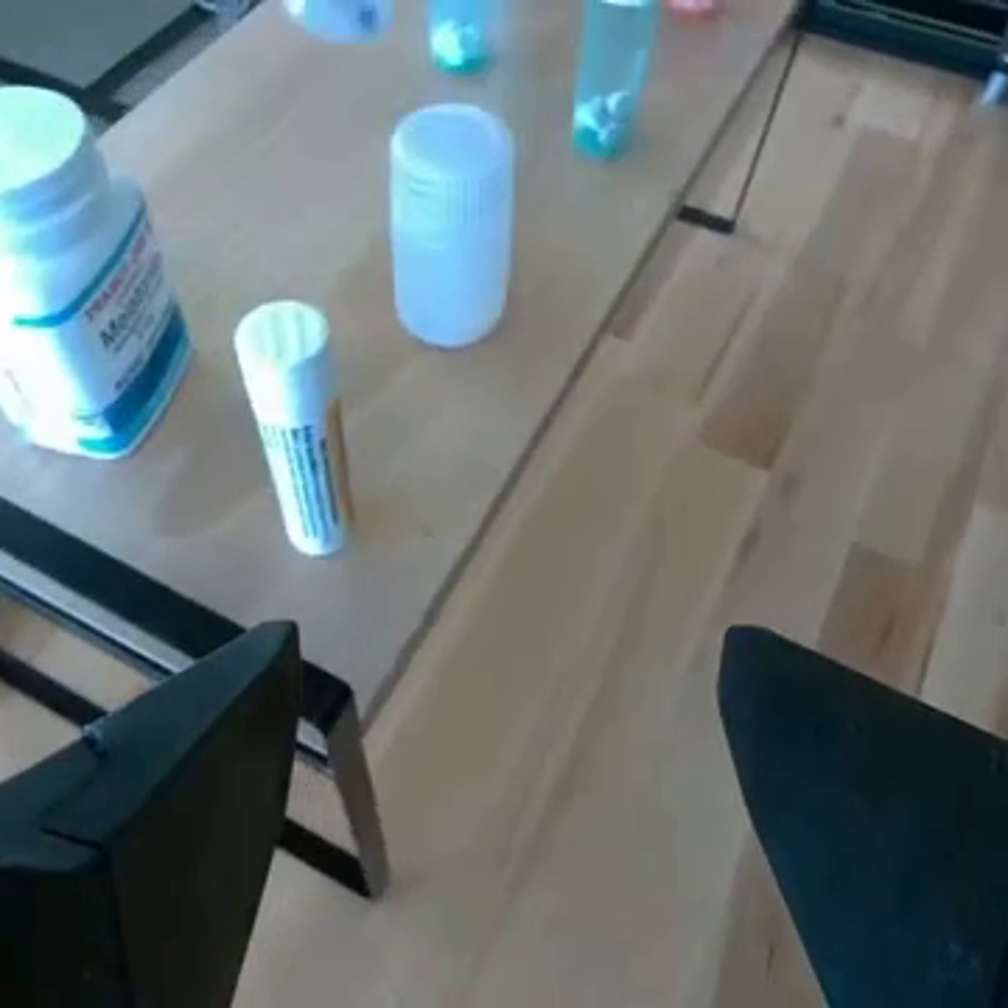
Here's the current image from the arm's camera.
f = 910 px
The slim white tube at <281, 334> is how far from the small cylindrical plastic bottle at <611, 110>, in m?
0.189

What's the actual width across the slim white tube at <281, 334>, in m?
0.016

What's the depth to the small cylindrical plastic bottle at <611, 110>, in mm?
305

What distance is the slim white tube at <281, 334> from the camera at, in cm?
17.3

